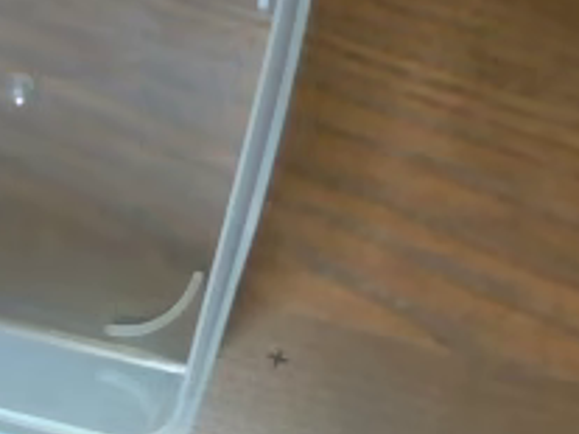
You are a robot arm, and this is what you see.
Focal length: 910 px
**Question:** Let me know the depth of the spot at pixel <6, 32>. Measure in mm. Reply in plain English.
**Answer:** The distance between the lens and the spot at pixel <6, 32> is 319 mm.

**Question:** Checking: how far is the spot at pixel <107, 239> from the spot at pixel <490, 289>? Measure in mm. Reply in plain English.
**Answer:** Measured in 3D, the distance from the spot at pixel <107, 239> to the spot at pixel <490, 289> is 131 mm.

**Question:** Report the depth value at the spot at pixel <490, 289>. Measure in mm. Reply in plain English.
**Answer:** Relative to the camera, the spot at pixel <490, 289> sits at a depth of 303 mm.

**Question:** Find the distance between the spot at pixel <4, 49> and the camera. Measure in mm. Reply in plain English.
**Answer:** The z-distance from the camera to the spot at pixel <4, 49> is 319 mm.

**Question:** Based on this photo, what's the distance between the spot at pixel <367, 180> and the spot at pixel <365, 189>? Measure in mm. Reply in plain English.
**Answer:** The spot at pixel <367, 180> and the spot at pixel <365, 189> are 3 mm apart.

